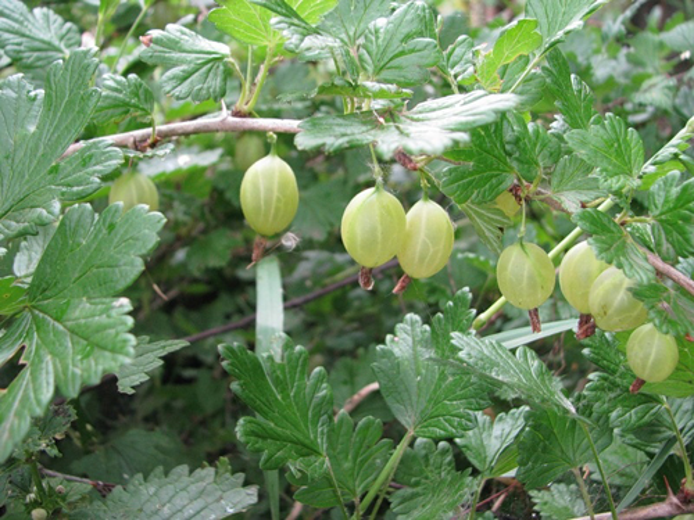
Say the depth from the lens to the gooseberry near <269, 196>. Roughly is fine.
That's 24 cm.
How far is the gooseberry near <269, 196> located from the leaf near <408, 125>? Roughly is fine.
Just about 5 cm.
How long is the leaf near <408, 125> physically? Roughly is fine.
Looks like 4 cm.
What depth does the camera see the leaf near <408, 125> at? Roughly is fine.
It's about 21 cm away.
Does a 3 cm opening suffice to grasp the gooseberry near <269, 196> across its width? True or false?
true
